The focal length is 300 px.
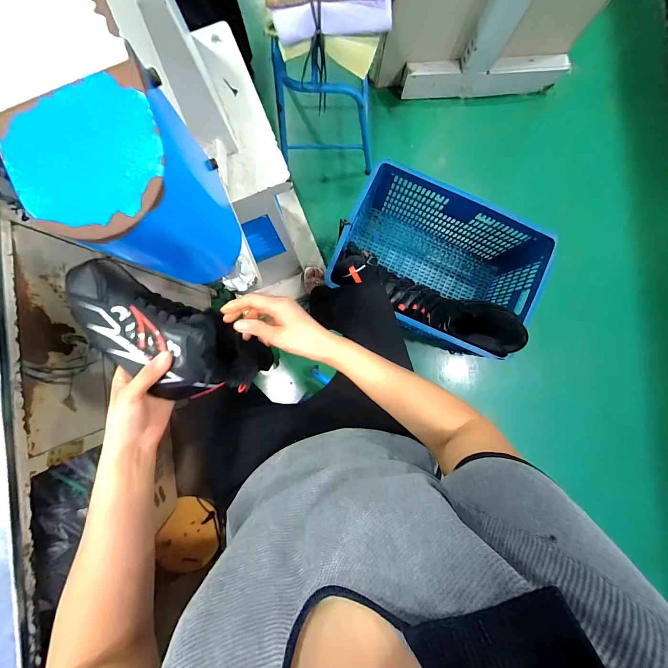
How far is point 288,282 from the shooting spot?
1102mm

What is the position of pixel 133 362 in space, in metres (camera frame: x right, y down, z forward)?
(-0.233, 0.033, 0.347)

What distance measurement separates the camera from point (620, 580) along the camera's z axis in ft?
0.580

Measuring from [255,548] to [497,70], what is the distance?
4.926ft

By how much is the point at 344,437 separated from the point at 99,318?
1.149 feet

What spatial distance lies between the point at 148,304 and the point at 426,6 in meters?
1.188

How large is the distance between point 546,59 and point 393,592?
5.012 ft

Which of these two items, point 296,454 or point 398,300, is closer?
point 296,454

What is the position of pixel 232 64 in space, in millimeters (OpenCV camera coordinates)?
(-166, -441, 490)

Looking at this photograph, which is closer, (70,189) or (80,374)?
(70,189)

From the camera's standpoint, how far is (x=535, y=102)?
3.829 feet

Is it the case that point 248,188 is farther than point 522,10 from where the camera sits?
No

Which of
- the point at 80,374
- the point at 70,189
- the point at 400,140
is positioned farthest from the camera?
the point at 400,140

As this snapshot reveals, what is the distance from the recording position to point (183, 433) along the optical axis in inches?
43.32

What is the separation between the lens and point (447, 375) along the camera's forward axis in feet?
3.940

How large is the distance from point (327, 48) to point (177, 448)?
1.265 metres

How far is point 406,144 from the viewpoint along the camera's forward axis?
3.741 feet

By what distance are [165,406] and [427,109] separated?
138.1cm

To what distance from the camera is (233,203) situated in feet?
1.602

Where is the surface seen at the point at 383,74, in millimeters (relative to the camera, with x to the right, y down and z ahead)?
(181, -944, 1088)

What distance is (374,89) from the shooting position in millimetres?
1141

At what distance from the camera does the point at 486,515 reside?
0.782 ft

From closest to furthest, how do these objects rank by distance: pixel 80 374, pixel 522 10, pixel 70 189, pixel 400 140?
pixel 70 189 → pixel 80 374 → pixel 522 10 → pixel 400 140
